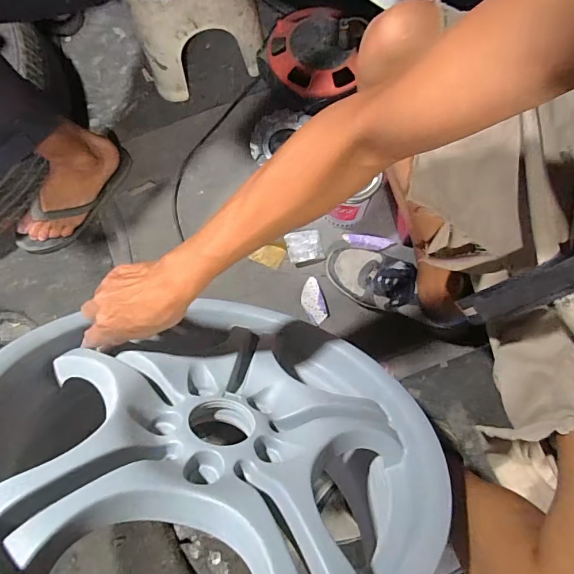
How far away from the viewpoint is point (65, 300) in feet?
2.482

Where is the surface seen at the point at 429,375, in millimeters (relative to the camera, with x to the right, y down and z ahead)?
(250, 154, 699)

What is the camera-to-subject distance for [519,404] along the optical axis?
459 millimetres

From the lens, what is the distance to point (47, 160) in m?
0.698

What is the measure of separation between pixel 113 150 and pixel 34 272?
10.75 inches

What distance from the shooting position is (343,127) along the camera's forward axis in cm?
33.2

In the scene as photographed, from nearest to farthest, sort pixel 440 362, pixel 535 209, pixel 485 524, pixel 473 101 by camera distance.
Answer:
pixel 473 101, pixel 485 524, pixel 535 209, pixel 440 362

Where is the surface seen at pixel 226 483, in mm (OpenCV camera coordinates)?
(-52, 169, 352)

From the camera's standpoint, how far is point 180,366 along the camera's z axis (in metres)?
0.489

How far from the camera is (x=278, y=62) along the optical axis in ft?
2.455

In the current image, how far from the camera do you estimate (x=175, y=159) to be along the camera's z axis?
799 mm

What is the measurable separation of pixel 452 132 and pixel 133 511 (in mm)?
372

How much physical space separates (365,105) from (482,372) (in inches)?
21.59

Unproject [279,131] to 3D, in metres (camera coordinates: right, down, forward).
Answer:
(-0.013, -0.294, 0.760)

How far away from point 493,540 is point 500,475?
235mm

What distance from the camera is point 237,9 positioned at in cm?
68.7

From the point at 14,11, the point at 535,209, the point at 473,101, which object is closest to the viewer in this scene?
the point at 473,101

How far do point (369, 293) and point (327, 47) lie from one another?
46.3cm

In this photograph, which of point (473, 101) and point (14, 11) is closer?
point (473, 101)

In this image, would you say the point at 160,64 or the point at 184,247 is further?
the point at 160,64

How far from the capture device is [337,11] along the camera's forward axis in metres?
0.768

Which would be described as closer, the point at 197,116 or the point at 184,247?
the point at 184,247

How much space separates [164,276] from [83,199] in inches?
17.85
